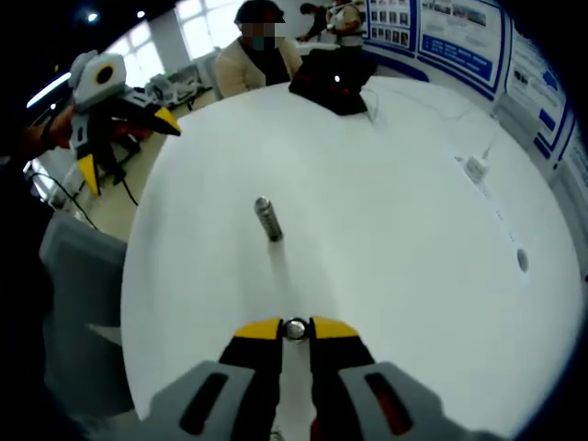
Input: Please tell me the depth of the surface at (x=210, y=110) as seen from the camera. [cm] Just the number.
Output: 43.4
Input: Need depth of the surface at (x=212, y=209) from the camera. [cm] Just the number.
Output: 23.2
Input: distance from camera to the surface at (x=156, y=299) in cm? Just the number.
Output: 17.4
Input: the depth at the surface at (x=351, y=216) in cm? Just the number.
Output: 20.4
